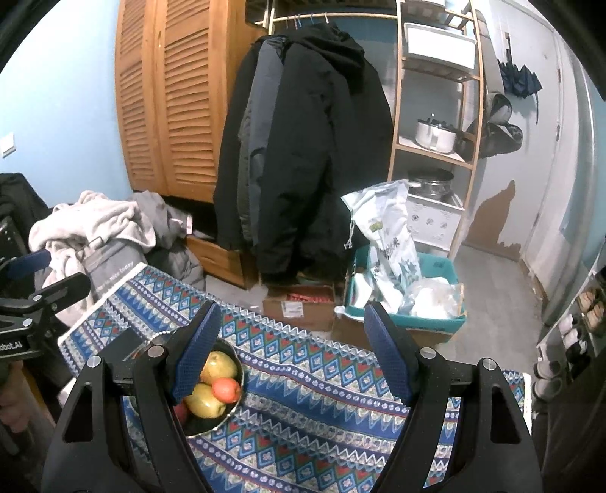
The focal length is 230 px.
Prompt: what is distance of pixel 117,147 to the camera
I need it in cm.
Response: 90.7 cm or so.

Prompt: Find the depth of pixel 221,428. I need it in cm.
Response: Pixel 221,428 sits about 30.0 cm away.

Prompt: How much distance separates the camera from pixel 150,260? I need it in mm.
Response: Maybe 837 mm.

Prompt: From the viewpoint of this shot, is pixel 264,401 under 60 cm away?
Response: Yes

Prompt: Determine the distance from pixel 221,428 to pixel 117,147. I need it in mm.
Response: I'd say 1315 mm.

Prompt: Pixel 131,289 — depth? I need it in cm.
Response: The depth is 53.2 cm.

